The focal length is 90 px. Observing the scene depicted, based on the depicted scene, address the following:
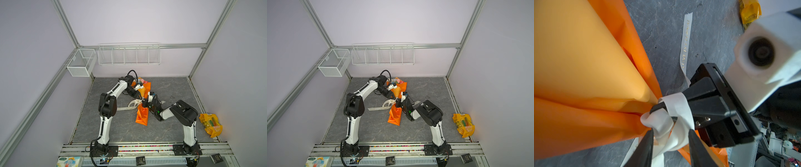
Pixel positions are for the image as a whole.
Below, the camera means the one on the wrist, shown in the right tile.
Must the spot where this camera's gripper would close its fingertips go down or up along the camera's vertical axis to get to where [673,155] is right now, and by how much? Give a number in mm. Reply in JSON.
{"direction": "down", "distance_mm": 113}

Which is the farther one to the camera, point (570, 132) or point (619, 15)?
point (619, 15)

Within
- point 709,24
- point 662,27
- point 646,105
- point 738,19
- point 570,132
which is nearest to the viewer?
point 570,132

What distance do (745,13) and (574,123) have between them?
0.59 m

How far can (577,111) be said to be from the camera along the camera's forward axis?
6.8cm

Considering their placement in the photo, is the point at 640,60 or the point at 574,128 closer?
the point at 574,128

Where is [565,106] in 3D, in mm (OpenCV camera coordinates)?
(-72, 16, 65)

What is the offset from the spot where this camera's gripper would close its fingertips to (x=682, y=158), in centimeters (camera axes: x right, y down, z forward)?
(3.6, 13.3, 14.8)

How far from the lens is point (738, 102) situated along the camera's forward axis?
10.7 cm

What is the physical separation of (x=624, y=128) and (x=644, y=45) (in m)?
0.14

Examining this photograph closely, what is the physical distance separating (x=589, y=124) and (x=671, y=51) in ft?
0.59

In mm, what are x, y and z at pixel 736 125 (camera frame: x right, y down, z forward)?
(76, 46, 106)

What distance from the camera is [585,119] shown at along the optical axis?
0.230ft

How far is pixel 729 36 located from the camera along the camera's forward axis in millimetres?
367

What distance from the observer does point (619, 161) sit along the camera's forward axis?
0.16 m

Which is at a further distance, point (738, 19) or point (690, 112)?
point (738, 19)

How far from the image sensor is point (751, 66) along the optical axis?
69 millimetres

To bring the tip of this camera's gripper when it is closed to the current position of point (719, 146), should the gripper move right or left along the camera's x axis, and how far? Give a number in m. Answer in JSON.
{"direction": "right", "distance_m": 0.066}

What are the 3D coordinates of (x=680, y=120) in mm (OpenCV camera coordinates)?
(12, 35, 92)

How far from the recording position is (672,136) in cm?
9.7

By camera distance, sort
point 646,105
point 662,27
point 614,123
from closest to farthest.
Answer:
point 614,123 → point 646,105 → point 662,27

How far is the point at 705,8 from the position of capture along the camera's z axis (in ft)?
0.91

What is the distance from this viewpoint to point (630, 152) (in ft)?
0.55

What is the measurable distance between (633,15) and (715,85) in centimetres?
16.9

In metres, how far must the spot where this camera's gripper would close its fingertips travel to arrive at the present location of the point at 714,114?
0.05

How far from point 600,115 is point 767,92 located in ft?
0.45

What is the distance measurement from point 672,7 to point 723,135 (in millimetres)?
242
